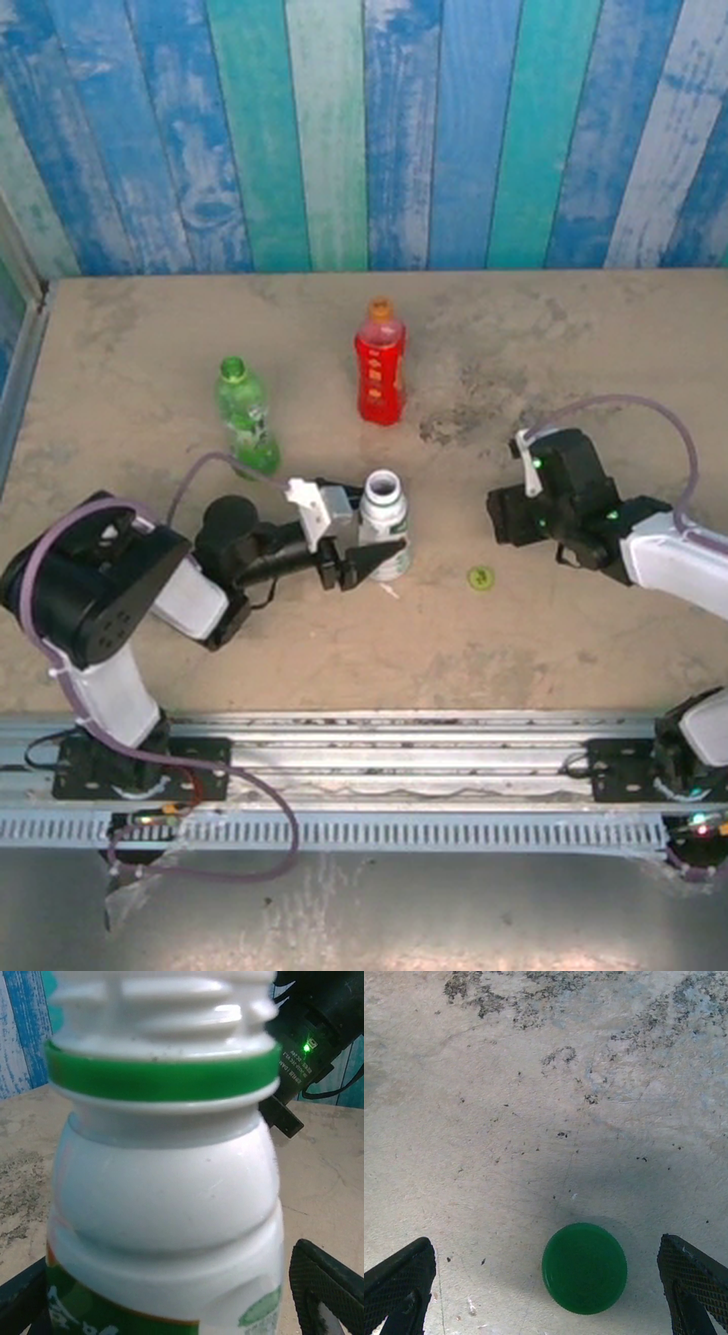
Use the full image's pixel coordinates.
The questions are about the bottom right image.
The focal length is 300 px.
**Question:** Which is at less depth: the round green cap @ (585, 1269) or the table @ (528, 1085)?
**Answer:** The round green cap.

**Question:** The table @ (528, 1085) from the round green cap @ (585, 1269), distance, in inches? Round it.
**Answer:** 4 inches.

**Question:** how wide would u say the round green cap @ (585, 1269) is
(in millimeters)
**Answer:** 39 millimeters.

